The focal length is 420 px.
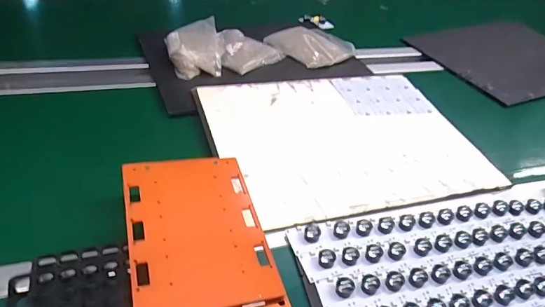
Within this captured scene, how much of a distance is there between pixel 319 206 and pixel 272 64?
0.426m

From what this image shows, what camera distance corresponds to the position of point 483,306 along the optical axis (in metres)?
0.515

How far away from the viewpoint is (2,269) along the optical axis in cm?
49.8

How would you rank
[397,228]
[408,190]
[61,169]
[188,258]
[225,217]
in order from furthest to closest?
[61,169] → [408,190] → [397,228] → [225,217] → [188,258]

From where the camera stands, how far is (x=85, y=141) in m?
0.823

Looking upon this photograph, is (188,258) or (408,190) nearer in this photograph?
(188,258)

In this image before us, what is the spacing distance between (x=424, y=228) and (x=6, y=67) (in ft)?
2.759

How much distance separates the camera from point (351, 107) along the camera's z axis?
2.717 feet

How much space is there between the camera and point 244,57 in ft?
3.056

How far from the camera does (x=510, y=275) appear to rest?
57.0 centimetres

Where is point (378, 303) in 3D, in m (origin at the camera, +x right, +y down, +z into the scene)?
(0.130, 0.183, 0.514)

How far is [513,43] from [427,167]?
25.93 inches

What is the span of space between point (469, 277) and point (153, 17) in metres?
1.154

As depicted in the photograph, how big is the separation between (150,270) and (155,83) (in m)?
0.498

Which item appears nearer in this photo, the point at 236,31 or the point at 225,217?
the point at 225,217

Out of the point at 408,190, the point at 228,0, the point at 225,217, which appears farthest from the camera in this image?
the point at 228,0

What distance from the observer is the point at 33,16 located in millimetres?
1164

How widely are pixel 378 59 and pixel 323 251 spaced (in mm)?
786

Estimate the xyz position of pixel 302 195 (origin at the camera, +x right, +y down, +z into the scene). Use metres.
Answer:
(0.045, 0.063, 0.639)

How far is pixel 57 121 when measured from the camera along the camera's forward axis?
80.4 centimetres

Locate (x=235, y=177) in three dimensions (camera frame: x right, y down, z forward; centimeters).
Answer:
(-5.2, 3.4, 59.1)

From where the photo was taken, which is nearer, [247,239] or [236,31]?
[247,239]

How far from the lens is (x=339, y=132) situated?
0.762 meters
